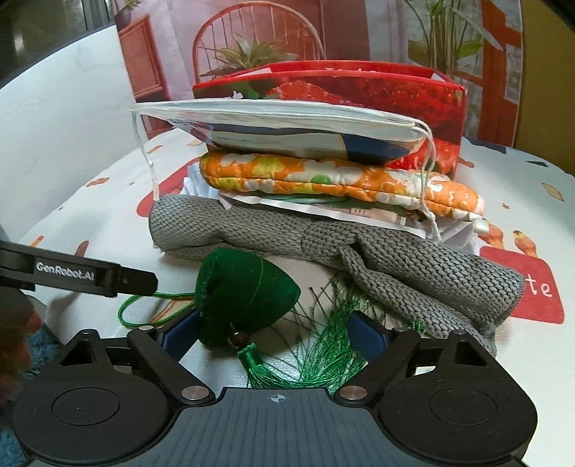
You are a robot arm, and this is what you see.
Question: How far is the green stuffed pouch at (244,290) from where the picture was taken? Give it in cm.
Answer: Approximately 14.7 cm.

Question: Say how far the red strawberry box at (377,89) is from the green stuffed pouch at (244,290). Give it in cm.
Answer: Looks like 21.2 cm.

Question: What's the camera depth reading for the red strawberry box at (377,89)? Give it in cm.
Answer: Its depth is about 20.3 cm.

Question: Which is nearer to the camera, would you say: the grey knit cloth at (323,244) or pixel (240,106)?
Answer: Pixel (240,106) is closest.

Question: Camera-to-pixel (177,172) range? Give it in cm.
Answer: Its depth is about 39.7 cm.

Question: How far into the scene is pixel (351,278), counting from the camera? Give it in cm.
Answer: Somewhere near 19.5 cm.

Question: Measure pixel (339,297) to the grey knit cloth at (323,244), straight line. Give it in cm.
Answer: It's about 4.1 cm.

